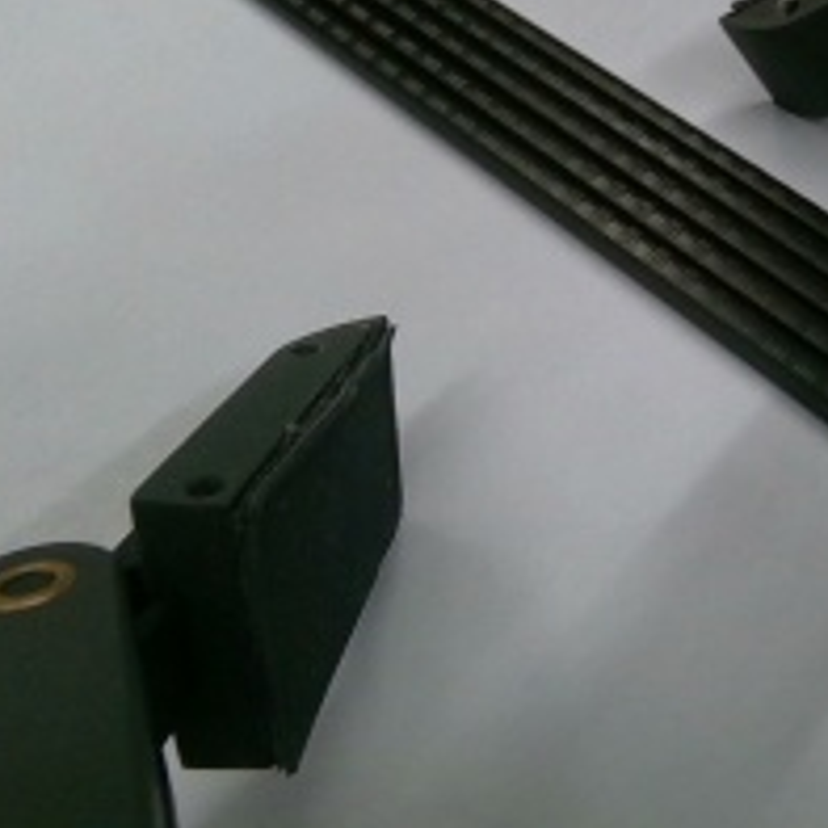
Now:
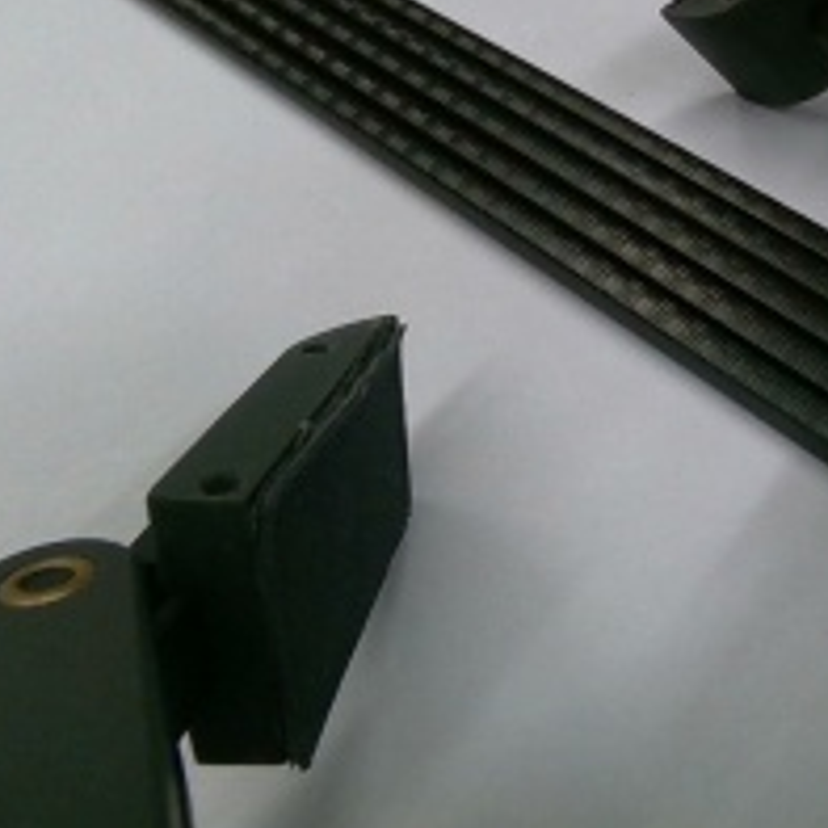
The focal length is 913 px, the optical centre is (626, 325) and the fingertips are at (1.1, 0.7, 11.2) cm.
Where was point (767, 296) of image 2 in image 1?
[804, 287]
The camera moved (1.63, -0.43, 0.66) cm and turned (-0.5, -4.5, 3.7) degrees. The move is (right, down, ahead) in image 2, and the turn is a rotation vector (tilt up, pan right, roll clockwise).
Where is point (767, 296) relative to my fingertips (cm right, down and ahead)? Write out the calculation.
Same point in image 1: (804, 287)
Lens distortion: small
Corrected for the turn = (804, 287) rotated by (0.5, 4.5, -3.7) degrees = (877, 264)
Shift in x = 877 - 767 = 110 px
Pixels from centre = 877 - 626 = 251 px
Depth = (focal length * move right - pixels from centre * move ahead) / shift = (913 * 1.63 - 251 * 0.66) / 110 = (1488.19 - 165.66) / 110 = 1322.53 / 110 = 12.0 cm
Right of the camera = (x - centre x) * depth / focal length = (767 - 626) * 12.0 / 913 = 1.9 cm
Down from the camera = (y - centre y) * depth / focal length = (296 - 325) * 12.0 / 913 = -0.4 cm
Offset = (right, down, depth) - fingertips = (1.9, -0.4, 12.0) - (1.1, 0.7, 11.2) = (0.8, -1.1, 0.8) cm
Would closing now pinch that exact spot? maybe
